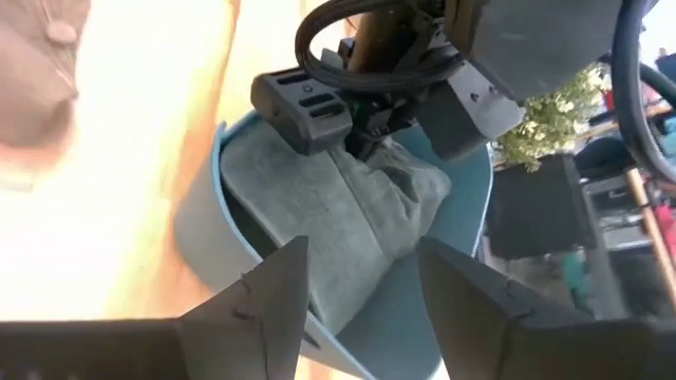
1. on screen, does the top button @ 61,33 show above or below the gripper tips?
Above.
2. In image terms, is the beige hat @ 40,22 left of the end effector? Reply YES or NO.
YES.
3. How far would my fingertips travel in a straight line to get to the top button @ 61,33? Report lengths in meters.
0.247 m.
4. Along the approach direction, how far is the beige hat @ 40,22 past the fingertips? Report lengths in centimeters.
14.0 cm.
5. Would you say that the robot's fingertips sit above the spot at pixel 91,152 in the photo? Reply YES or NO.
NO.
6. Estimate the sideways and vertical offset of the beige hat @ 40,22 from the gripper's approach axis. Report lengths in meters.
Left: 0.196 m / up: 0.080 m.
